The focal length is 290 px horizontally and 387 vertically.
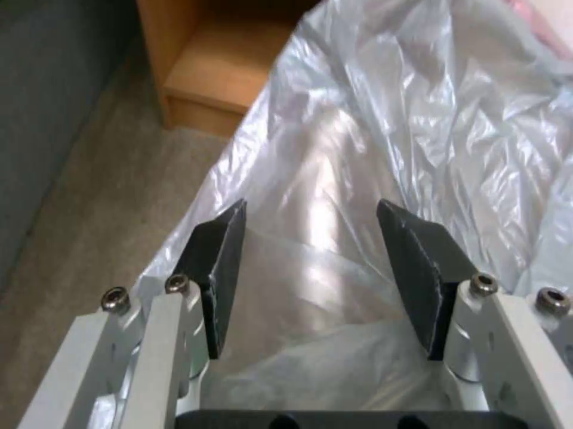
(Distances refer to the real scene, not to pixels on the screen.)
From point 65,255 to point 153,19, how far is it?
0.861ft

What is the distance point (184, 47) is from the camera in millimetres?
481

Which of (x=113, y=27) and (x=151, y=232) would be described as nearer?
(x=151, y=232)

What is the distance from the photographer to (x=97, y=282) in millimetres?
365

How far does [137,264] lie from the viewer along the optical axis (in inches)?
14.96

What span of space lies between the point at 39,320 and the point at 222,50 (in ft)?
1.259

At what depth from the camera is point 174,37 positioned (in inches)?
17.60

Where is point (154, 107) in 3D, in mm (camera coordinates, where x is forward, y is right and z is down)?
(500, -227, -140)

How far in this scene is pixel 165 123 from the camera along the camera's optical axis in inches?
18.76

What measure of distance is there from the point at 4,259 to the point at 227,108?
31.3 centimetres

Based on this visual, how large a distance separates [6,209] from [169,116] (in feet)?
0.737

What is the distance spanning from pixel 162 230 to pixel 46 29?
0.795 ft

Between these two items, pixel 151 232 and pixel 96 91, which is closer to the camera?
pixel 151 232

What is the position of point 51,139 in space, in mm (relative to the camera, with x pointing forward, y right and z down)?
(398, -326, -79)

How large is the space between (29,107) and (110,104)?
14.2cm

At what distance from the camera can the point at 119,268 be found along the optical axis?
0.375m

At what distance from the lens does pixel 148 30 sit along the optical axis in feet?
1.270

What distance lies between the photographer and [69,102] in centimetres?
42.7

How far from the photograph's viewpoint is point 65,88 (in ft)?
1.363

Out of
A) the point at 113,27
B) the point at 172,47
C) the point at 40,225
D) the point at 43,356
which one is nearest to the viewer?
the point at 43,356

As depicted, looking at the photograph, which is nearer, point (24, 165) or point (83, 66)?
point (24, 165)

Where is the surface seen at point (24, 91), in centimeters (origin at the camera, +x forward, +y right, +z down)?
(34.8, -31.7, -11.3)

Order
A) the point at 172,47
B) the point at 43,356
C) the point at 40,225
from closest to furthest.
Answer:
the point at 43,356 < the point at 40,225 < the point at 172,47
